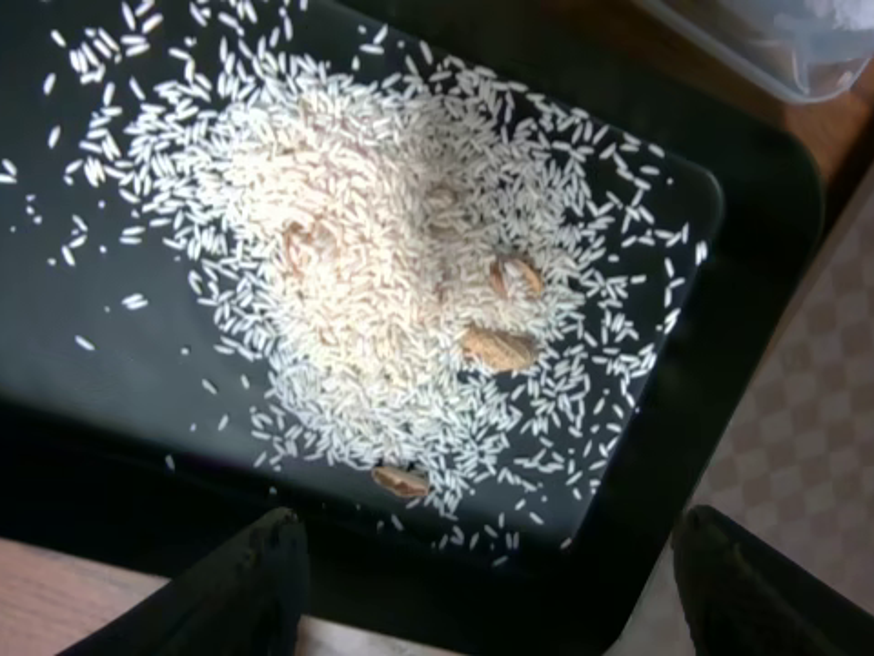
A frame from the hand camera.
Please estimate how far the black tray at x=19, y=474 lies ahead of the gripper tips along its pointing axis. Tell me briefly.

Something like 72mm.

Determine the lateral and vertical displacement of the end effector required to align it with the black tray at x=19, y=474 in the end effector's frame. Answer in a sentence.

It's 145mm left and 49mm down in the gripper's frame.

